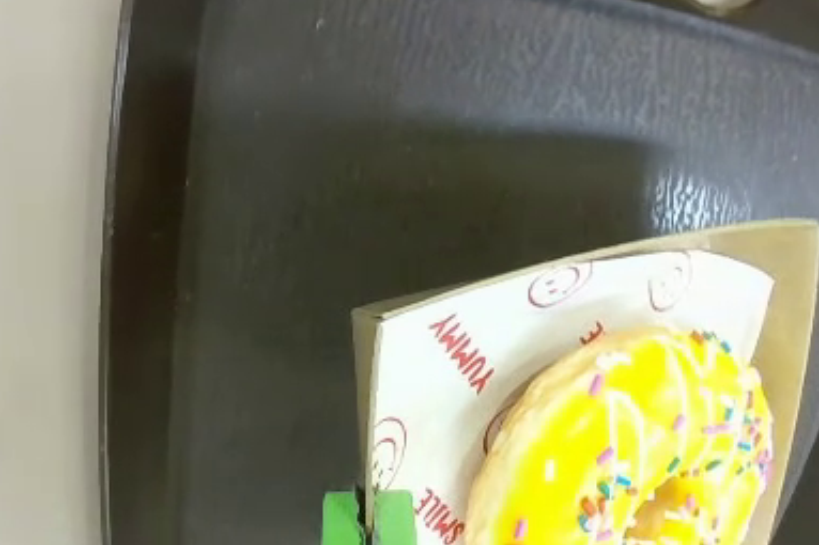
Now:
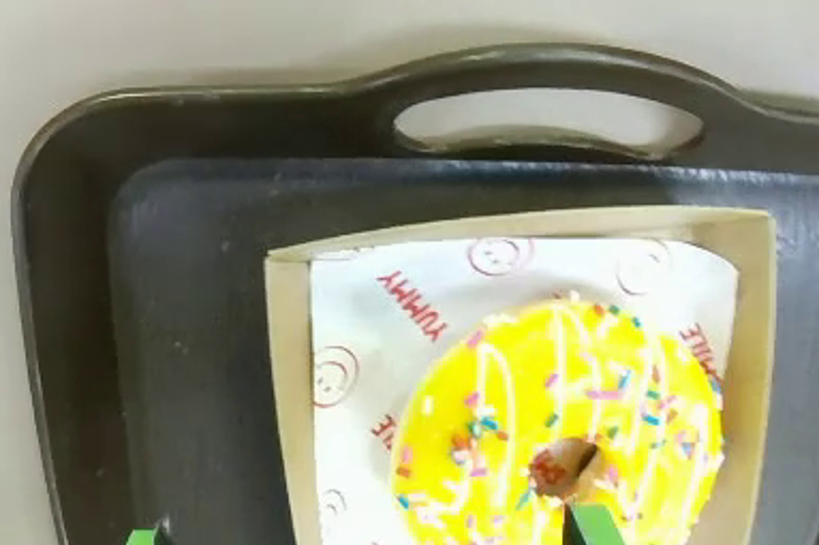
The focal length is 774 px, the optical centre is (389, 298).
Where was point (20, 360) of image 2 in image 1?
[86, 116]
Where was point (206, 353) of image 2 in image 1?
[278, 125]
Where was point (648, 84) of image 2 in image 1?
out of view
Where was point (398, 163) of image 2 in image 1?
out of view
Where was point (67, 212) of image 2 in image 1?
out of view
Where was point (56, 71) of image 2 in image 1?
out of view
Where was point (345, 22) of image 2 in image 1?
out of view
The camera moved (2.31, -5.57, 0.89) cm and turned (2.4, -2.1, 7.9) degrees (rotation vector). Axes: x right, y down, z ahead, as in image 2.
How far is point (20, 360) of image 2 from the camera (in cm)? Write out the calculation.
In image 1: (86, 116)
Lens distortion: too large to triangulate
Estimated depth ≈ 23.0 cm
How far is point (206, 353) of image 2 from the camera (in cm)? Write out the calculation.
In image 1: (278, 125)
Lens distortion: small
With the camera's turn undone = (278, 125) rotated by (-2.4, 2.1, -7.9) degrees = (287, 174)
Shift in y = 174 − 353 = -179 px
Pixels from centre = 174 − 298 = -124 px
Depth = (focal length × move down − pixels from centre × move ahead) ÷ shift = (774 × (-5.57) − (-124) × 0.89) ÷ (-179) = (-4311.18 − (-110.36)) ÷ (-179) = -4200.82 ÷ (-179) = 23.5 cm
